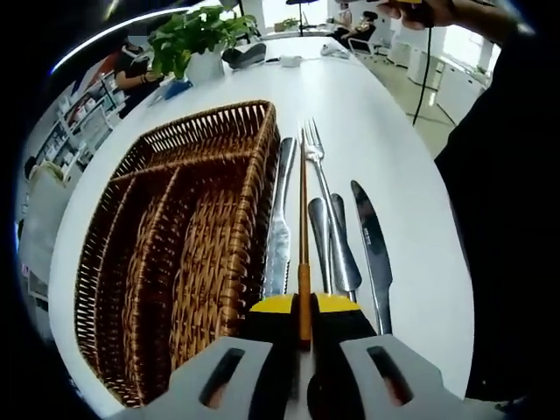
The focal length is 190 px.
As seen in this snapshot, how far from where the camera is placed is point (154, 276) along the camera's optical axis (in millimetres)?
111

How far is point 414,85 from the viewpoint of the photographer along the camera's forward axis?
200.6 cm

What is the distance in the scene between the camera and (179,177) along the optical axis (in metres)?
0.15

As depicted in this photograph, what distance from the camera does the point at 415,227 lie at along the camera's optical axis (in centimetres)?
14.9

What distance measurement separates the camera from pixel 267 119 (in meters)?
0.16

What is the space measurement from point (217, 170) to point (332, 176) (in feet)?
0.37

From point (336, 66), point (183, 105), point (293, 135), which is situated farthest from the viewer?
point (336, 66)

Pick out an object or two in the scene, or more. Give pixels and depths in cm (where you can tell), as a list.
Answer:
- white table [385,122]: 23.1 cm
- potted plant [194,33]
- wicker cutlery basket [256,188]: 12.9 cm
- silver knife [280,233]: 15.6 cm
- fork [318,162]: 19.4 cm
- long thin brown-handled utensil [303,219]: 15.4 cm

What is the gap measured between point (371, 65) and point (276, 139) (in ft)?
12.91

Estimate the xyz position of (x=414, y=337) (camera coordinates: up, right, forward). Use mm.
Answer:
(-97, 93, 102)

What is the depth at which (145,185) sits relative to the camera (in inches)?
6.71

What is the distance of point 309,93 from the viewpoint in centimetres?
29.2

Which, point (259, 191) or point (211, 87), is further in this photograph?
point (211, 87)

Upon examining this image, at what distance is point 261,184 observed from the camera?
0.14 metres

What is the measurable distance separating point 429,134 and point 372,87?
1598 mm

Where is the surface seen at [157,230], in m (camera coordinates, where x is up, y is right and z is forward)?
(-0.012, -0.115, 0.119)

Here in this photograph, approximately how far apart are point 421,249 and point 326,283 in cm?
9.2

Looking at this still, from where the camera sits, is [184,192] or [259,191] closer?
[259,191]
